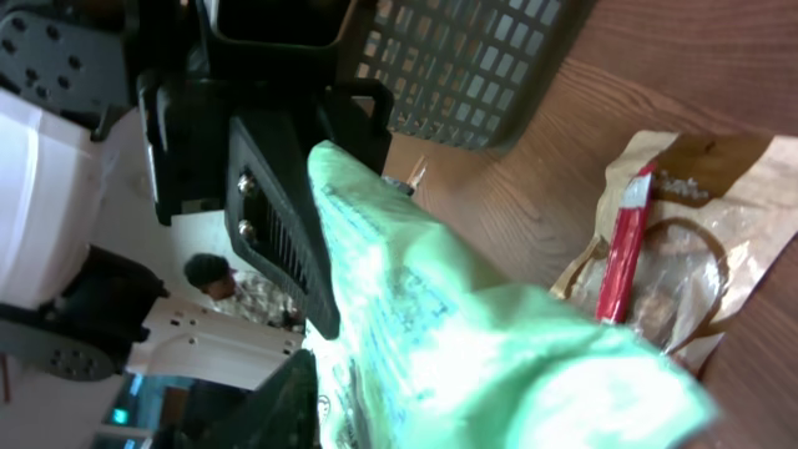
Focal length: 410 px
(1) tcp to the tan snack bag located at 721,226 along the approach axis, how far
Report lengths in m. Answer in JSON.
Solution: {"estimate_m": 0.154}
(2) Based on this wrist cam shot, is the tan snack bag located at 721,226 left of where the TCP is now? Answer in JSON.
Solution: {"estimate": false}
